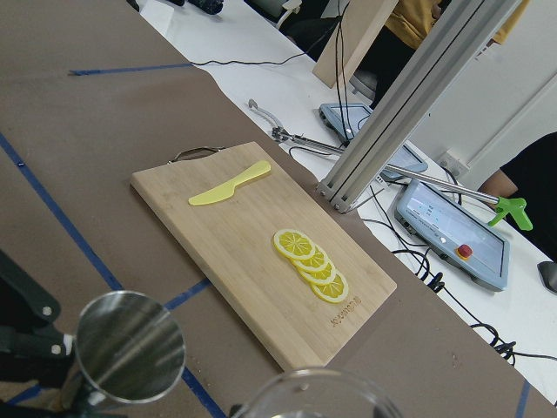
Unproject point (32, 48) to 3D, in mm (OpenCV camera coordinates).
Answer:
(-385, -248, 624)

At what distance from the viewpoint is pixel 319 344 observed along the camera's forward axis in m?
0.462

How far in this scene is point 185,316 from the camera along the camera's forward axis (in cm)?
43.3

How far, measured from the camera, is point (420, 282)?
0.648 metres

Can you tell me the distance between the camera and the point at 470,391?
21.20 inches

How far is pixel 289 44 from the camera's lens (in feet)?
4.595

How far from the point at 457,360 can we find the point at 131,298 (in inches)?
20.47

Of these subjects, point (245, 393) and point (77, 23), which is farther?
point (77, 23)

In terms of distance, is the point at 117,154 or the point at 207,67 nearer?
the point at 117,154

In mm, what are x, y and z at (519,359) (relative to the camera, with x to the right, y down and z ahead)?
(472, 299, 790)

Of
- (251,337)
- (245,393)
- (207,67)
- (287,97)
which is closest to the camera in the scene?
(245,393)

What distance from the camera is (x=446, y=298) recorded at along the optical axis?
0.813 meters

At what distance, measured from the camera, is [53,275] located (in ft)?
1.310

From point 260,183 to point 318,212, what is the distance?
10.1 cm

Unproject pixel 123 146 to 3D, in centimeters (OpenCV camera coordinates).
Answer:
(-21.9, -8.5, 56.4)

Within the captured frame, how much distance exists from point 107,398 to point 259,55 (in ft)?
3.902

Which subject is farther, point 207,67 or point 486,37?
point 207,67

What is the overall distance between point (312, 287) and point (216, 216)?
155mm

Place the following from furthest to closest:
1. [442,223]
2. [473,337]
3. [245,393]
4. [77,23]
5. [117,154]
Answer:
1. [442,223]
2. [77,23]
3. [473,337]
4. [117,154]
5. [245,393]

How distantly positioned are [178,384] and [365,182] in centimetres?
39.2

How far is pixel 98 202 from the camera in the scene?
483 mm

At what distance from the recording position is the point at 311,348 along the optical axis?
1.484 feet

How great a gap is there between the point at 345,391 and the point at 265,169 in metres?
0.396
